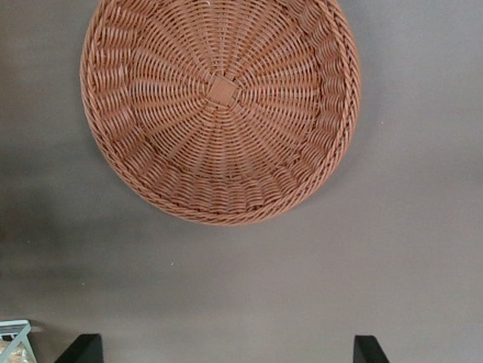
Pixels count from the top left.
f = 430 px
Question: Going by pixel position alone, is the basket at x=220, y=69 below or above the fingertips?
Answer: above

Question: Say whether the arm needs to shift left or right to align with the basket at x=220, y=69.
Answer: left

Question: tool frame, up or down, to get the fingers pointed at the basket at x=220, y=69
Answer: up

